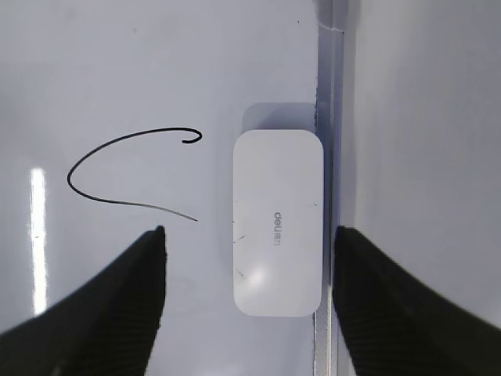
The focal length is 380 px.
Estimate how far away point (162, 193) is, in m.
0.295
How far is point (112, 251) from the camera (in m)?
0.302
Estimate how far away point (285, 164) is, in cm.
25.9
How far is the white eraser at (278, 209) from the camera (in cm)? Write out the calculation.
Real size ≈ 13.0 cm
Endpoints: (278, 130), (278, 316)
Size in the image = 316 − 130 = 186 px
Depth = focal length × real size / size in the image = 380 × 13.0 / 186 = 26.6 cm
